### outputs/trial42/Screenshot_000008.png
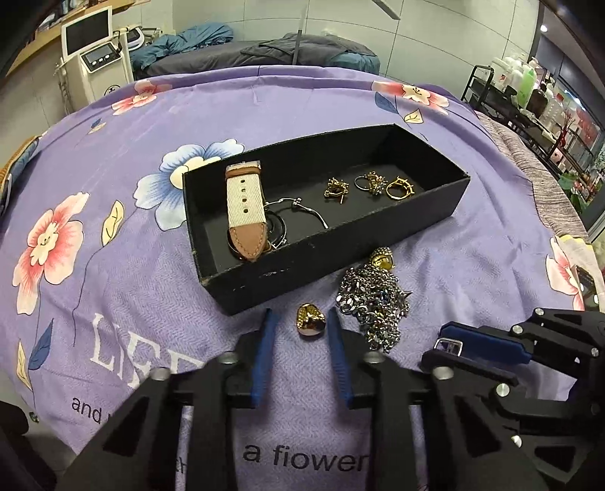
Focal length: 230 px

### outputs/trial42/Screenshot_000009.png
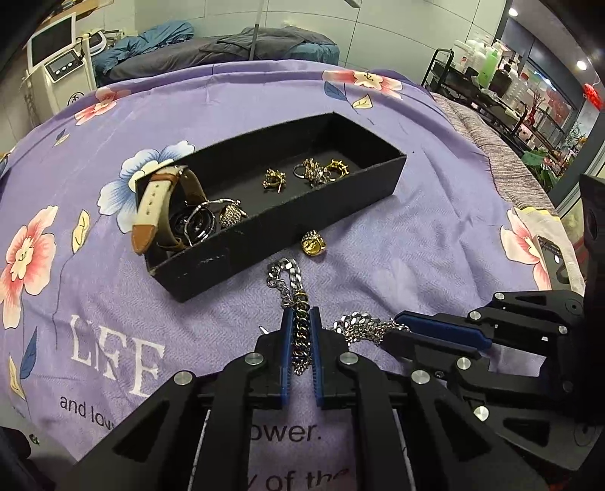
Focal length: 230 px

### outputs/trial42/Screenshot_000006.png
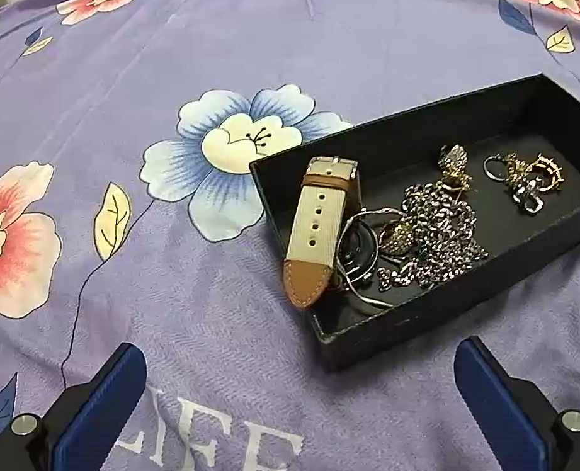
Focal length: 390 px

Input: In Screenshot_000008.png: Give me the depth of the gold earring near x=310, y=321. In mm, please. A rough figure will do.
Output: The depth is 120 mm.
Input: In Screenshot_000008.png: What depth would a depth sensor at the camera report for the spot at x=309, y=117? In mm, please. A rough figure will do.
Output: Maybe 273 mm.
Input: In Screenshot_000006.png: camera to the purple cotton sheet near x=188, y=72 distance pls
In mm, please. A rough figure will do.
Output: Approximately 304 mm.
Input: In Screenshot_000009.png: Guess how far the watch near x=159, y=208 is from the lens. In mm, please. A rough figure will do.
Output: Roughly 106 mm from the viewpoint.
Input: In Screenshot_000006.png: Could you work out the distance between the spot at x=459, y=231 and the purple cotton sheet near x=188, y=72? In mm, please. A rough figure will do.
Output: Somewhere around 253 mm.
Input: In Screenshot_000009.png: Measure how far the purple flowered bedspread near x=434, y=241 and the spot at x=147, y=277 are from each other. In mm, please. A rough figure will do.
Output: That's roughly 218 mm.
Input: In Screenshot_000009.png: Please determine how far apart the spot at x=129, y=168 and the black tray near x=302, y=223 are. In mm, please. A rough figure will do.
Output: Somewhere around 227 mm.
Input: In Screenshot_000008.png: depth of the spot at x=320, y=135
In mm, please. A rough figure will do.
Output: Roughly 165 mm from the viewpoint.
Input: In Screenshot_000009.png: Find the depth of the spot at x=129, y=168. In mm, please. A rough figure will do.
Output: 204 mm from the camera.
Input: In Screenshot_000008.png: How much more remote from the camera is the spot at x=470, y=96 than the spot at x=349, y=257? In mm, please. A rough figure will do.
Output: Roughly 542 mm.
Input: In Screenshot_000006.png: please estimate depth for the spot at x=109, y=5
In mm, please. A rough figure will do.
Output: I'd say 431 mm.
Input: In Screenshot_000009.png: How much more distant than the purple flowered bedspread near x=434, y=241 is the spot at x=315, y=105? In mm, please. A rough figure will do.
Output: Depth difference is 128 mm.
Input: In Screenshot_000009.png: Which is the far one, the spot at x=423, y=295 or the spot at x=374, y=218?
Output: The spot at x=374, y=218 is farther.
